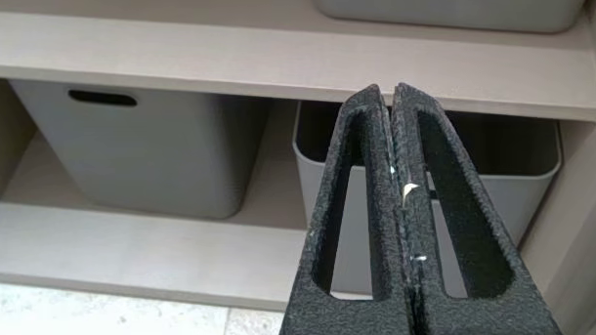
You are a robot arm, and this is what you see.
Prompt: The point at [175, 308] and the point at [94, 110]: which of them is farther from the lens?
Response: point at [175, 308]

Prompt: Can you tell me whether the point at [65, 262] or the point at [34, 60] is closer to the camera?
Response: point at [34, 60]

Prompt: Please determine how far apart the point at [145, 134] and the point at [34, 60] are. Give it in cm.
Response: 22.5

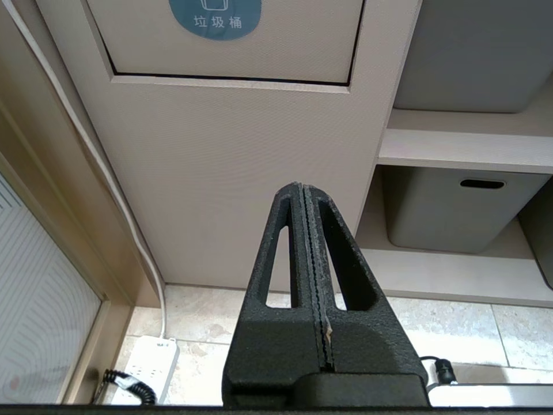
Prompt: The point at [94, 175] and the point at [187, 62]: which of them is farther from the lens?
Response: point at [94, 175]

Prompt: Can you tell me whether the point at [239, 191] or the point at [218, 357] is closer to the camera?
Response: point at [239, 191]

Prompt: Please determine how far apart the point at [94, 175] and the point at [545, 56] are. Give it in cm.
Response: 69.3

